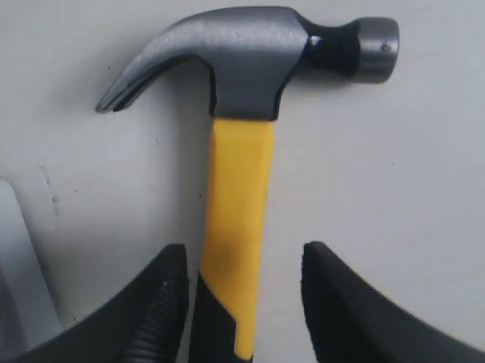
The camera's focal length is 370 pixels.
(1) Figure out the distance from the fingertips to the hammer handle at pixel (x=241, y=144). Answer in a sentence.
Solution: The gap is 4.7 cm.
